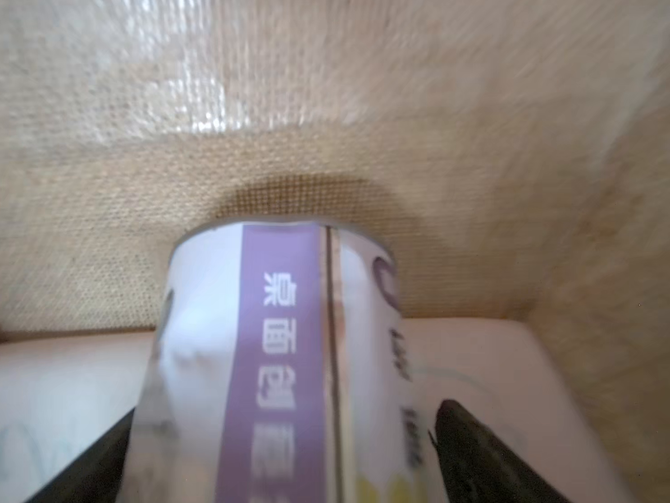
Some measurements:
Operator: What's the distance from my viewpoint to the point at (108,47)?
A: 39 millimeters
B: 15 millimeters
C: 24 millimeters
D: 62 millimeters
Robot: D
Operator: How far is the point at (96,219) from where the picture was taken?
A: 52 millimeters
B: 83 millimeters
Robot: B
Operator: The point at (452,322) is less than 250 millimeters from camera, true?
A: Yes
B: No
Robot: A
Operator: Note to self: check how much farther the point at (22,498) is from the camera than the point at (312,286).
A: 37 millimeters
B: 21 millimeters
Robot: A
Operator: What's the distance to the point at (16,124) from the camera position?
A: 40 millimeters
B: 104 millimeters
C: 65 millimeters
D: 168 millimeters
Robot: C
Operator: How far does the point at (243,148) lie from the point of view of this shot?
A: 79 millimeters
B: 43 millimeters
Robot: A
Operator: If you stretched a string from the point at (16,124) straight to the point at (243,148), how long would it be?
A: 56 millimeters
B: 112 millimeters
C: 14 millimeters
D: 29 millimeters
Robot: A
